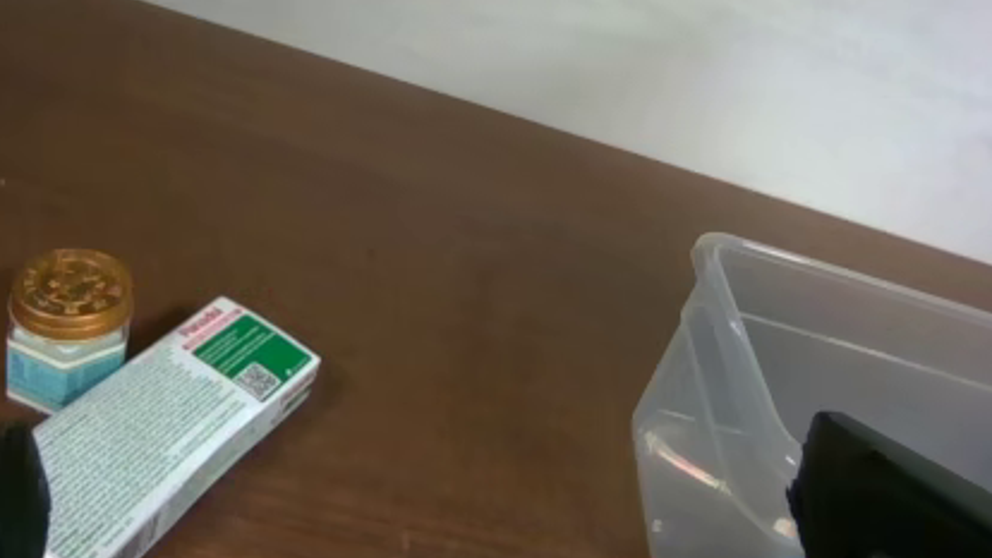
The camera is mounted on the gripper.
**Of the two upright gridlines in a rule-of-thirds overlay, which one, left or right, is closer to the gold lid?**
Left

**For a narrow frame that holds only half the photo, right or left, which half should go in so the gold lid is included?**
Left

